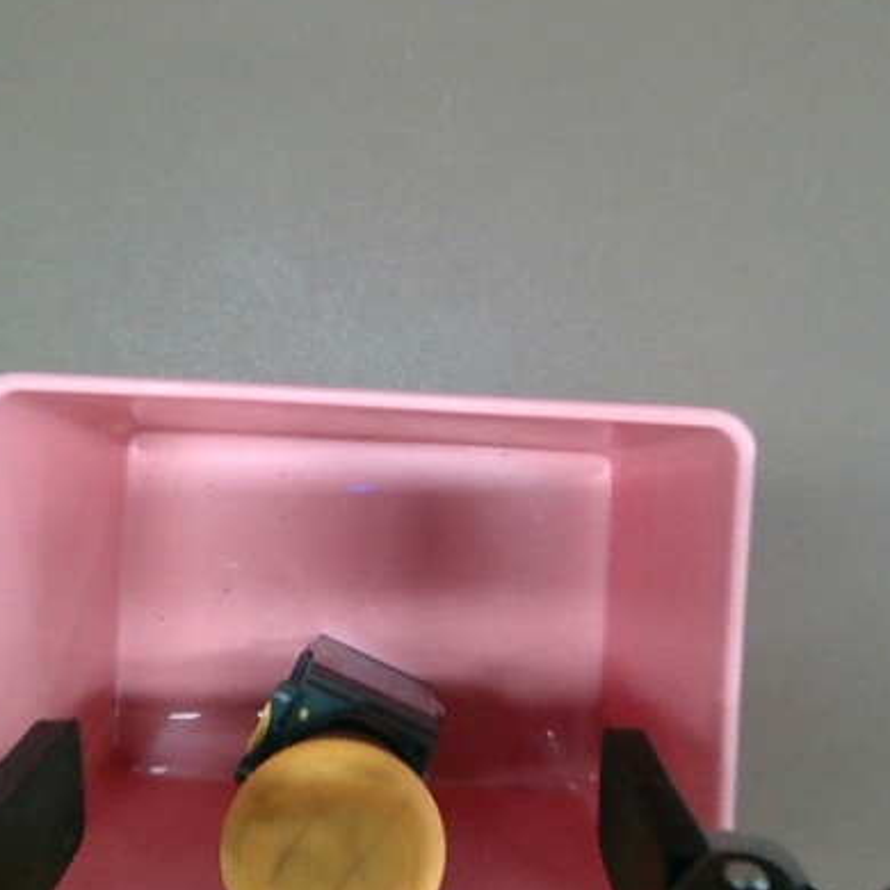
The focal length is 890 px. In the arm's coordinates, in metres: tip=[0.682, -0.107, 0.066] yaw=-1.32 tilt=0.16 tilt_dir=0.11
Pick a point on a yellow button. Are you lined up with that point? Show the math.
Yellow button: pixel (334, 847)
Where the gripper would land: (349, 749)
Error right in the image ≈ -0.003 m
Error up in the image ≈ -0.011 m
Image right, in the arm's axes = (cos(yaw), sin(yaw)) = (cos(-1.32), sin(-1.32)) = (0.248, -0.969)
Image up, in the arm's axes = (-sin(yaw), cos(yaw)) = (0.969, 0.248)
Move = error right × image right + error up × image up = -0.003 × (0.248, -0.969) + (-0.011) × (0.969, 0.248) = (-0.011, 0.000) m
Target = tip + move = (0.682, -0.107) + (-0.011, 0.000) = (0.671, -0.107) m
Length of the move = √((-0.011)² + 0.000²) = 0.011 m
Lined up (within 0.02 m)? 0.011 < 0.02, so yes
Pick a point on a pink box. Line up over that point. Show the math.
Pink box: pixel (535, 555)
Where the gripper would land: (349, 749)
Error right in the image ≈ 0.047 m
Error up in the image ≈ 0.029 m
Image right, in the arm's axes = (cos(yaw), sin(yaw)) = (cos(-1.32), sin(-1.32)) = (0.248, -0.969)
Image up, in the arm's axes = (-sin(yaw), cos(yaw)) = (0.969, 0.248)
Move = error right × image right + error up × image up = 0.047 × (0.248, -0.969) + 0.029 × (0.969, 0.248) = (0.040, -0.038) m
Target = tip + move = (0.682, -0.107) + (0.040, -0.038) = (0.722, -0.145) m
Length of the move = √(0.040² + (-0.038)²) = 0.055 m
Lined up before the move (within 0.02 m)? 0.055 ≥ 0.02, so no
